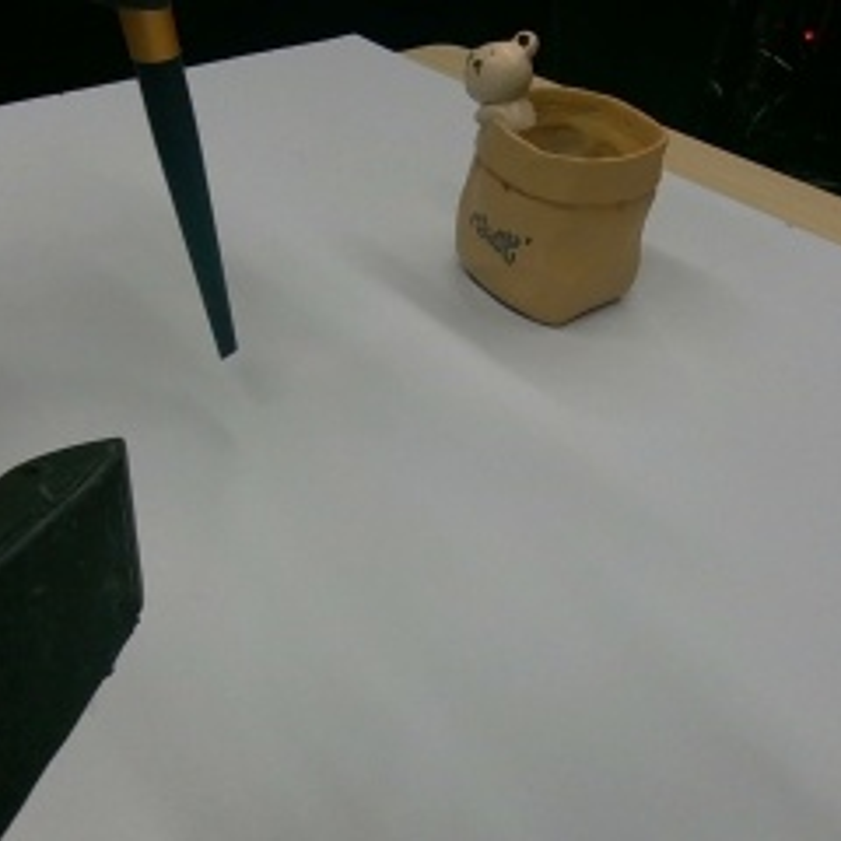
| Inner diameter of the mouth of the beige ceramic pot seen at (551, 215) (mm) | 66 mm |
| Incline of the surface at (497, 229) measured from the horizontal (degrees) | 87° |
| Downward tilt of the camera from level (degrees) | 43° |
